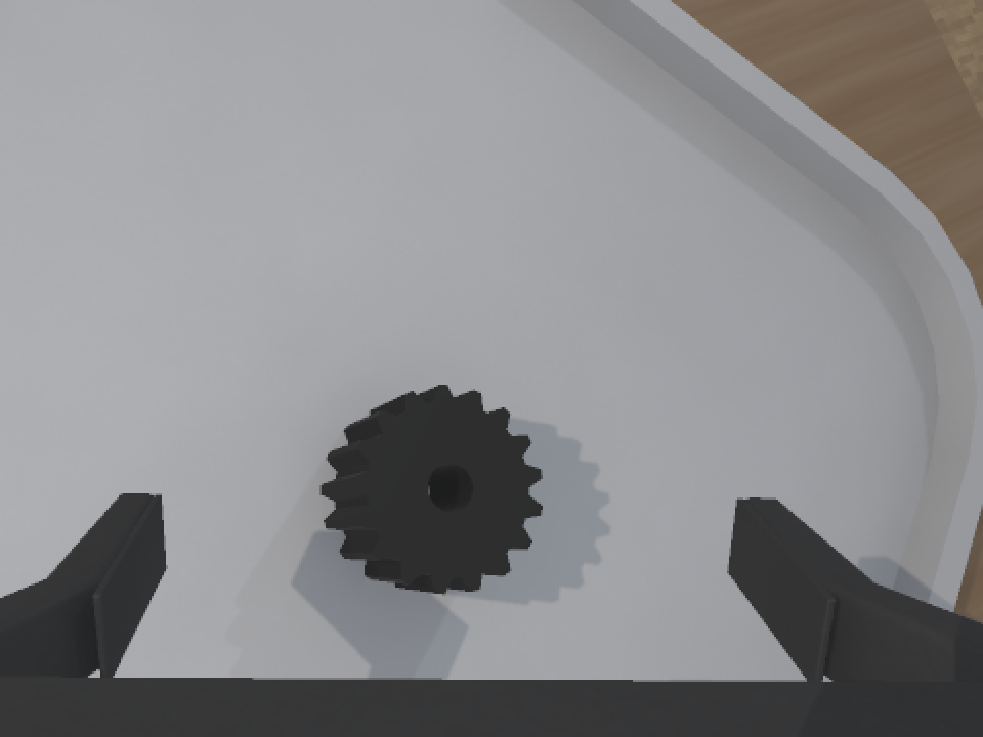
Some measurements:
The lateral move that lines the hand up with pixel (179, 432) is 4.9 cm to the left.
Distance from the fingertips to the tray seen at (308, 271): 7.1 cm.
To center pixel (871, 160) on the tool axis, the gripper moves 11.4 cm to the right and 5.0 cm up.
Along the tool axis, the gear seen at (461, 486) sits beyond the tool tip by 3.2 cm.
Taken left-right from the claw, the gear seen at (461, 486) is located 0.5 cm to the right.
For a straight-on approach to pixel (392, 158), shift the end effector 0.8 cm to the left and 5.2 cm up.
